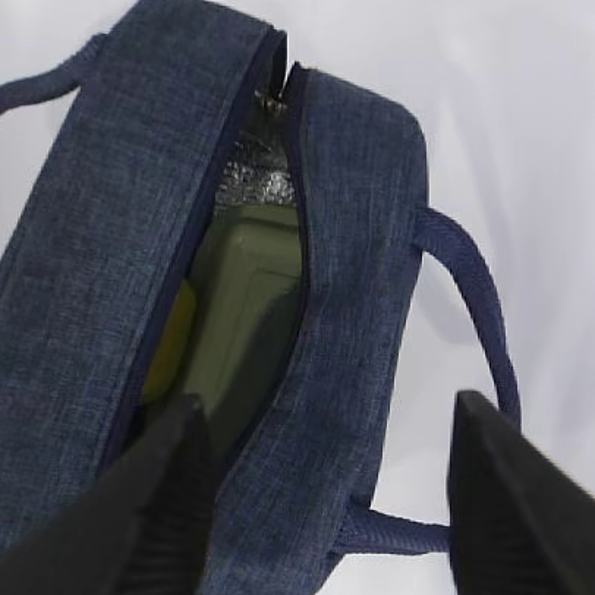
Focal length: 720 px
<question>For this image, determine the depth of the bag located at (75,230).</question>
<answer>9.4 inches</answer>
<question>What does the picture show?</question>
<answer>A partly unzipped blue fabric bag on a white surface, with a green container and something yellow inside, seen between dark gripper fingers.</answer>
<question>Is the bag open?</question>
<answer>Yes, it's partly unzipped.</answer>
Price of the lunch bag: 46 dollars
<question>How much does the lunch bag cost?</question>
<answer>46 dollars</answer>
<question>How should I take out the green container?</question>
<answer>Spread the zipped opening wider first, then lift the container out gently so it doesn't snag on the zipper.</answer>
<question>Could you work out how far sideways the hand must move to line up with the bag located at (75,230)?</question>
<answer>Left: 3.2 inches</answer>
